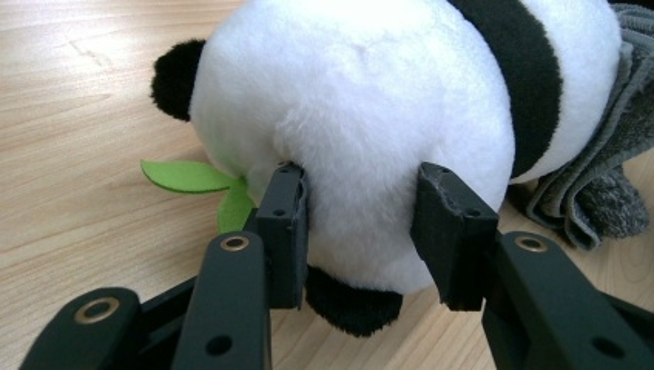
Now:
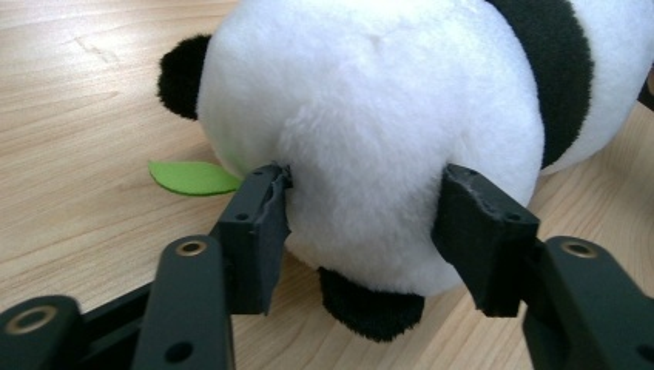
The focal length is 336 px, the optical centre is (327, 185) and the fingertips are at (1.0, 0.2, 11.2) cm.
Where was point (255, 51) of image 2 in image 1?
[247, 57]
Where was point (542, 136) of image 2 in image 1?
[512, 146]
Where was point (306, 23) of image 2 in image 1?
[296, 32]
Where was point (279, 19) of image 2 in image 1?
[271, 27]
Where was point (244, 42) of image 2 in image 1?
[237, 48]
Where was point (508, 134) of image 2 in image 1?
[480, 143]
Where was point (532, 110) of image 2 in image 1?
[503, 122]
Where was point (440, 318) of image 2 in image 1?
[417, 315]
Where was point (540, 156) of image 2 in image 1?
[510, 164]
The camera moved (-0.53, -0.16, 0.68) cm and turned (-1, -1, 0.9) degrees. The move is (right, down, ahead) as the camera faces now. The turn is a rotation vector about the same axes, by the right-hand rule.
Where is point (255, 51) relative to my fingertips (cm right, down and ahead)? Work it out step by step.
Match in image 1: (247, 57)
Lens distortion: small
Corrected for the turn = (247, 57) rotated by (1, 1, -0.9) degrees = (251, 52)
Disparity in x = 251 - 255 = -4 px, too small to triangulate
Depth by eye ≈ 9.6 cm
Right of the camera = (x - centre x) · depth / focal length = (255 - 327) · 9.6 / 336 = -2.1 cm
Down from the camera = (y - centre y) · depth / focal length = (51 - 185) · 9.6 / 336 = -3.8 cm
Offset = (right, down, depth) - fingertips = (-2.1, -3.8, 9.6) - (1.0, 0.2, 11.2) = (-3.1, -4.0, -1.6) cm
Would the fingertips close on that exact spot? no
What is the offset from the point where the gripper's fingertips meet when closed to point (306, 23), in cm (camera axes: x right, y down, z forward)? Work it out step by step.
Match in image 1: (296, 32)
Lens distortion: small
Corrected for the turn = (296, 32) rotated by (1, 1, -0.9) degrees = (299, 26)
Disparity in x = 299 - 306 = -7 px, too small to triangulate
Depth by eye ≈ 10.5 cm
Right of the camera = (x - centre x) · depth / focal length = (306 - 327) · 10.5 / 336 = -0.7 cm
Down from the camera = (y - centre y) · depth / focal length = (23 - 185) · 10.5 / 336 = -5.1 cm
Offset = (right, down, depth) - fingertips = (-0.7, -5.1, 10.5) - (1.0, 0.2, 11.2) = (-1.7, -5.3, -0.7) cm
Would the fingertips close on that exact spot? no
